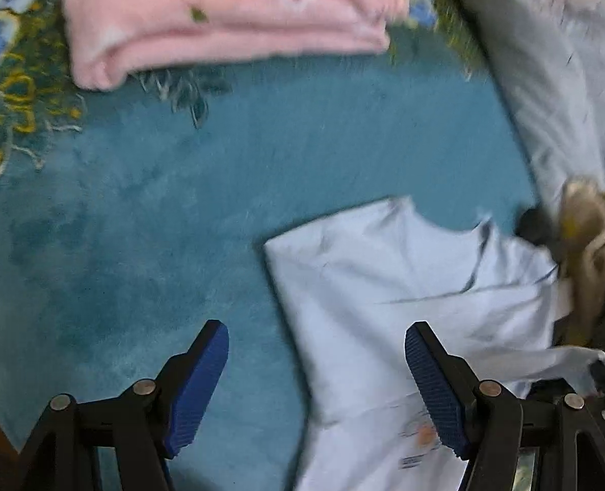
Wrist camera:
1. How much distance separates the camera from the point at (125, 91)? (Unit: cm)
18.5 centimetres.
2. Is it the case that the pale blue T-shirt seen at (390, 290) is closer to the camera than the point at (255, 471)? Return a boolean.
False
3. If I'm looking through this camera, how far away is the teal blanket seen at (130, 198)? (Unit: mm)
185 millimetres.
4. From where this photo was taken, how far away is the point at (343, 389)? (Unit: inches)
9.0 inches.
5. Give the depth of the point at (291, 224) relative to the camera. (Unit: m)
0.232 metres.
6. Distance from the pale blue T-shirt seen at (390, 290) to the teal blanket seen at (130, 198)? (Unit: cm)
21.5 centimetres.
